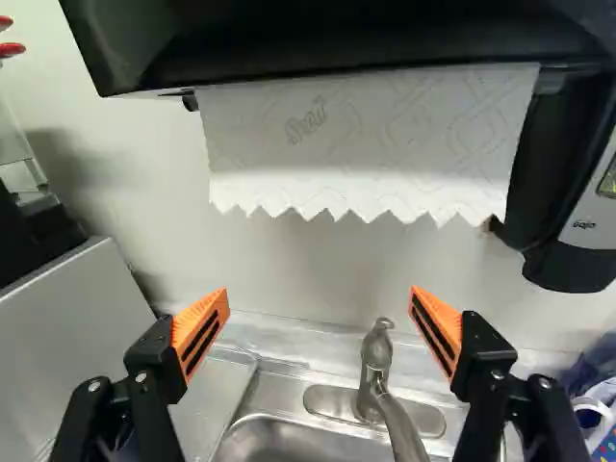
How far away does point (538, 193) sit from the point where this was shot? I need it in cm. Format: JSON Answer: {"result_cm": 24.1}
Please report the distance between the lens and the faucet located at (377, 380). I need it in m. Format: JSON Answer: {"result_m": 0.352}
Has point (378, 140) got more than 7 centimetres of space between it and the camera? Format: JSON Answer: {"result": true}
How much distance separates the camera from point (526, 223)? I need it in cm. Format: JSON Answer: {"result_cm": 26.1}
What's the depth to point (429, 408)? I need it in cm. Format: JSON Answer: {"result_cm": 42.8}
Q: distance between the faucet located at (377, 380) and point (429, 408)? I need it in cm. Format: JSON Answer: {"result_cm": 17.3}
